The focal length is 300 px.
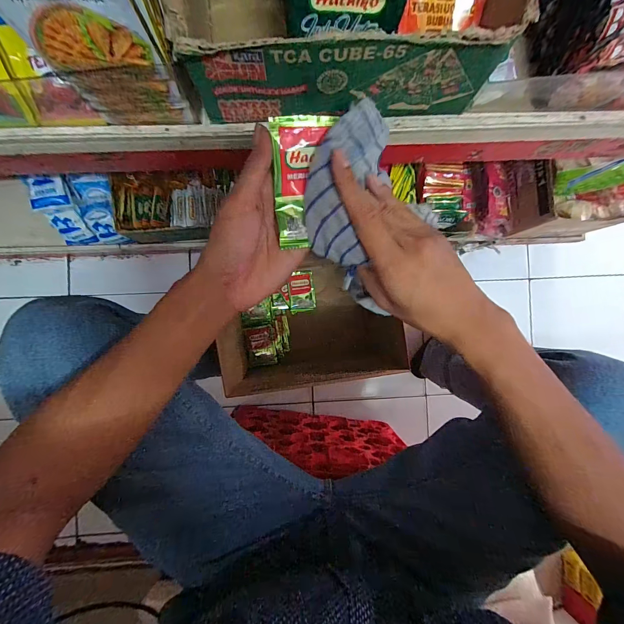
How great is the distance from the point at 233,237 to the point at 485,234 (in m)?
0.68

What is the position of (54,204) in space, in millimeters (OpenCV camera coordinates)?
(-533, -223, 625)

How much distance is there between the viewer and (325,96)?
26.4 cm

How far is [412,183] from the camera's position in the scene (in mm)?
666

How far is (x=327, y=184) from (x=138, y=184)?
53.5cm

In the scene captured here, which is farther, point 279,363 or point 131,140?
point 279,363

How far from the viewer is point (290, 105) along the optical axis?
0.27 metres

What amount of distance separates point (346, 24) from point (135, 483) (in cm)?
41.8

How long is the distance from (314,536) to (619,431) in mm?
333

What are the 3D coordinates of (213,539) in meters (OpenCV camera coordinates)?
(-0.103, 0.236, 0.315)

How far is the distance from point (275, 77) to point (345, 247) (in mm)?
144

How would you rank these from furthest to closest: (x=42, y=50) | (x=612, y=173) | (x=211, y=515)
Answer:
1. (x=612, y=173)
2. (x=211, y=515)
3. (x=42, y=50)

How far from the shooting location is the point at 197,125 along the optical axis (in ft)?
0.94

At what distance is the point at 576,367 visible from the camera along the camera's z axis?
0.32m

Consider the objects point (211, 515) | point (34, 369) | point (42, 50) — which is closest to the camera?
point (42, 50)

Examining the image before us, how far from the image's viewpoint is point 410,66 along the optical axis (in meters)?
0.24

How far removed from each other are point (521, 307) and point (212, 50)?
911 millimetres

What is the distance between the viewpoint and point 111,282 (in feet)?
2.75

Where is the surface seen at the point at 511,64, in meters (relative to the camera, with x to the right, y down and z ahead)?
(0.181, -0.225, 0.274)

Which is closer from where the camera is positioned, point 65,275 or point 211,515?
point 211,515

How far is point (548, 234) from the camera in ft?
2.24

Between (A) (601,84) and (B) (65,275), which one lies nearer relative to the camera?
(A) (601,84)

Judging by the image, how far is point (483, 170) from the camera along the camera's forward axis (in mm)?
691
